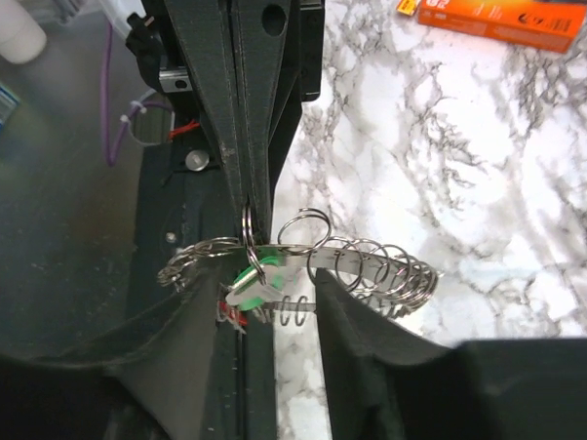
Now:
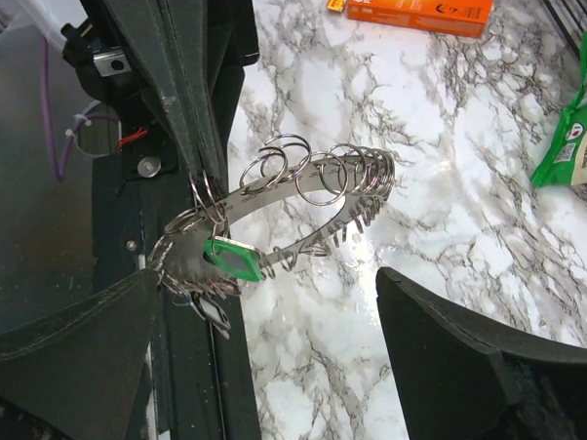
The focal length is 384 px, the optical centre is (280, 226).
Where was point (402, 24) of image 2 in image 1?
[477, 33]
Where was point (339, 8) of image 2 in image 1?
[410, 11]
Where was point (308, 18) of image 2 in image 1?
[376, 20]
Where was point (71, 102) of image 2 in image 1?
[129, 89]
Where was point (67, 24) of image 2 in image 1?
[134, 13]
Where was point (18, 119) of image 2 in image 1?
[78, 101]
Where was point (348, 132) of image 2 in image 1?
[405, 144]
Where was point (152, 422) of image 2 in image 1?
hidden
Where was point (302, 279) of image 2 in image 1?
hidden
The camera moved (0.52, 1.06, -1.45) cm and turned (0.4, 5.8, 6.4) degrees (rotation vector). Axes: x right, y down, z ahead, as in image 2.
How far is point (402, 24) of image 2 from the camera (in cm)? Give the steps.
Same point in image 1: (477, 33)
Lens distortion: small
Corrected for the turn = (477, 33) rotated by (-0.4, -5.8, -6.4) degrees = (409, 27)
Disparity in x = 409 − 402 = 7 px, too small to triangulate
Depth by eye ≈ 50.4 cm
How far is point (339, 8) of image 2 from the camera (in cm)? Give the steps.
Same point in image 1: (410, 11)
Lens distortion: small
Corrected for the turn = (410, 11) rotated by (-0.4, -5.8, -6.4) degrees = (344, 9)
Disparity in x = 344 − 339 = 5 px, too small to triangulate
Depth by eye ≈ 52.3 cm
